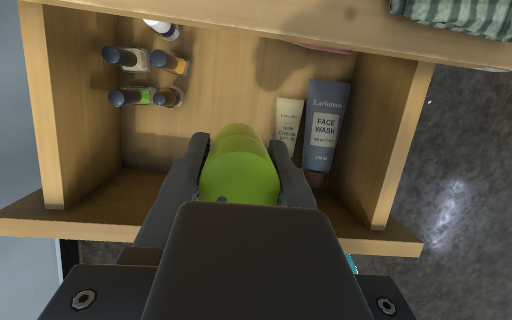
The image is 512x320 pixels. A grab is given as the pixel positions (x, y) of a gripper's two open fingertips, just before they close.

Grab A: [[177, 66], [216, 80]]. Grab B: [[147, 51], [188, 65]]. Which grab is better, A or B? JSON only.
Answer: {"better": "B", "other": "finger_hits_object"}

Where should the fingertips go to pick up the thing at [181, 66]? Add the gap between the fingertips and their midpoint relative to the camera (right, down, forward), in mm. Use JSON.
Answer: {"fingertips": [[164, 79], [176, 44]], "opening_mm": 39, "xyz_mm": [-92, -105, 263]}

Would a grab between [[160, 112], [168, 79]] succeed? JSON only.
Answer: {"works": true}

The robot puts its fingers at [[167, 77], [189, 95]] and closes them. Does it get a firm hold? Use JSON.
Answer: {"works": false, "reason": "slips"}

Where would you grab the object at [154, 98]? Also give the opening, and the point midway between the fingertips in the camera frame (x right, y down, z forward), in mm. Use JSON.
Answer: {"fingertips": [[166, 80], [175, 114]], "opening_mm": 38, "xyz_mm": [-98, -71, 280]}

